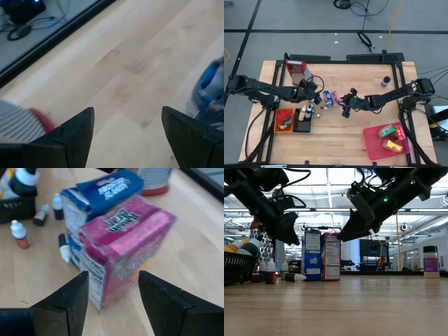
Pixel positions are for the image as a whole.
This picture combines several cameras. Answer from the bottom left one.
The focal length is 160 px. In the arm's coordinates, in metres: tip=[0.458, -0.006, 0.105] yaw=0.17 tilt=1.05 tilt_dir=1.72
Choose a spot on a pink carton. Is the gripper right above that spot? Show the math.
Pink carton: at (126, 239)
Going straight down, the gripper lands at: (112, 279)
Error right in the picture ≈ 0.010 m
Error up in the picture ≈ 0.021 m
Picture right, in the arm's axes = (cos(yaw), sin(yaw)) = (cos(0.17), sin(0.17)) = (0.986, 0.169)
Picture up, in the arm's axes = (-sin(yaw), cos(yaw)) = (-0.169, 0.986)
Move = error right × picture right + error up × picture up = 0.010 × (0.986, 0.169) + 0.021 × (-0.169, 0.986) = (0.006, 0.022) m
Target = tip + move = (0.458, -0.006) + (0.006, 0.022) = (0.464, 0.016) m
Distance to move = √(0.006² + 0.022²) = 0.023 m
Lined up (within 0.02 m)? 0.023 ≥ 0.02, so no
